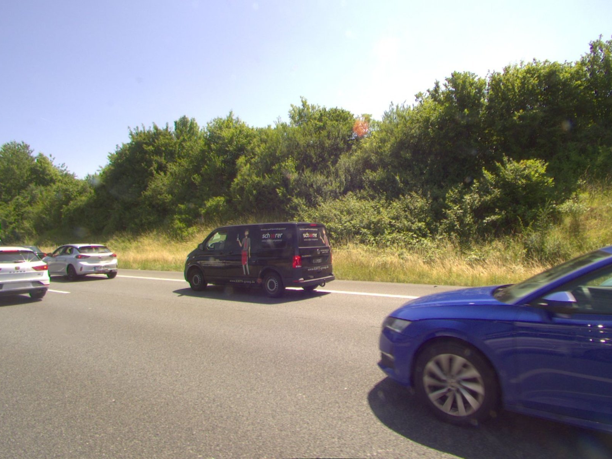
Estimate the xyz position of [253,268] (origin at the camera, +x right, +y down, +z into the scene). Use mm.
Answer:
(-1409, 1008, 10213)

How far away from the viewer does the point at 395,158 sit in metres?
23.5

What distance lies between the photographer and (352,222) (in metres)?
19.4

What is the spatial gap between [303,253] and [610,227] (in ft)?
42.9

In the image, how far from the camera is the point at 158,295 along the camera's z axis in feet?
34.8

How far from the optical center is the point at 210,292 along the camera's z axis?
36.3 feet

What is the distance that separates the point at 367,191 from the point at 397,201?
115 inches

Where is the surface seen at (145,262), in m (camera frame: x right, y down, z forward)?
(-9.31, 1.87, 22.42)

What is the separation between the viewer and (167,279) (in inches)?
606

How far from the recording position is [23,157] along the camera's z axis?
56895 millimetres

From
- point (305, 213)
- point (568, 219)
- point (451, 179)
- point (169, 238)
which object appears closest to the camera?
point (568, 219)

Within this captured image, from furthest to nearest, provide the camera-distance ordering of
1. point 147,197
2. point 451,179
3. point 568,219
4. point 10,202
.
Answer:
point 10,202
point 147,197
point 451,179
point 568,219

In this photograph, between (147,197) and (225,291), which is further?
(147,197)

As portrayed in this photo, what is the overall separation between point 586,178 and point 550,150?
2.95 metres

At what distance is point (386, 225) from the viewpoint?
18.7 m

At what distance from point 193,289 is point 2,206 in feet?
173

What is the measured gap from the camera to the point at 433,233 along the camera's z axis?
18.2 metres

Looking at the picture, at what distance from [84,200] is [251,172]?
2073 centimetres

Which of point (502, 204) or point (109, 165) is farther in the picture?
point (109, 165)

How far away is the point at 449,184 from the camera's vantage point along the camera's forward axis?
69.2ft

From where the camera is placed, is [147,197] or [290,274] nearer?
[290,274]

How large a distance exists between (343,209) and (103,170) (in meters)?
27.5

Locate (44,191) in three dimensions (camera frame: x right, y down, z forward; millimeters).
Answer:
(-35736, -4959, 53787)
